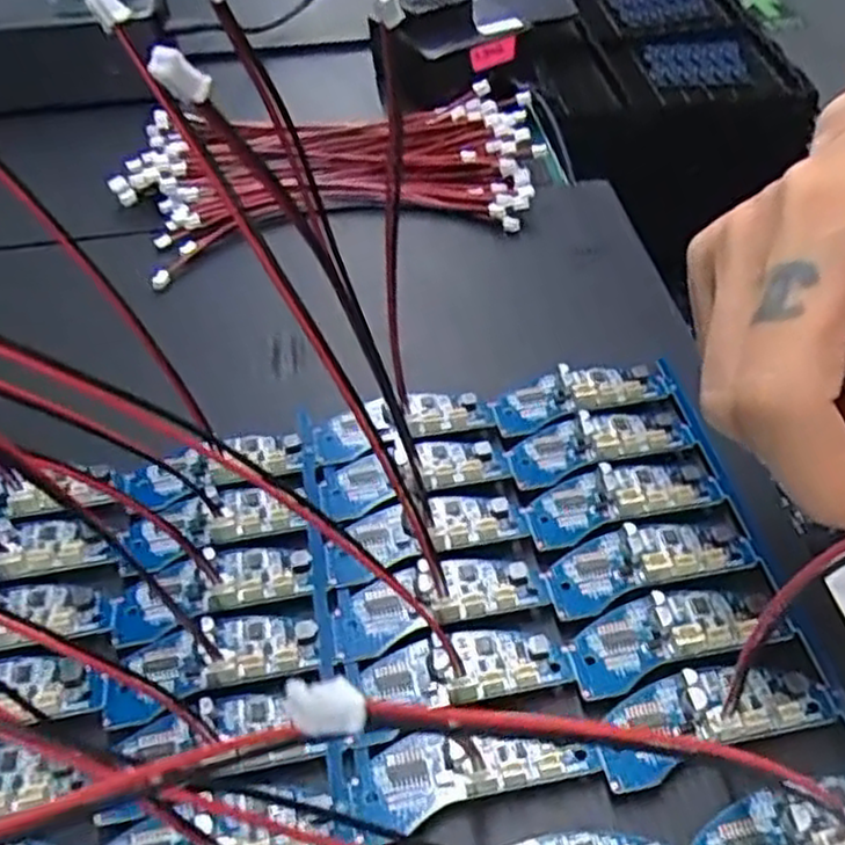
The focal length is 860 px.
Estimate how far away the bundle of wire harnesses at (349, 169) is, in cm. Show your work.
Edges: (111, 194), (535, 125)
Physical size ≈ 20.8 cm
Size in pixels = √((535 − 111)² + (194 − 125)²) = 430 px
Depth = focal length × physical size / size in pixels = 860 × 20.8 / 430 = 41.6 cm
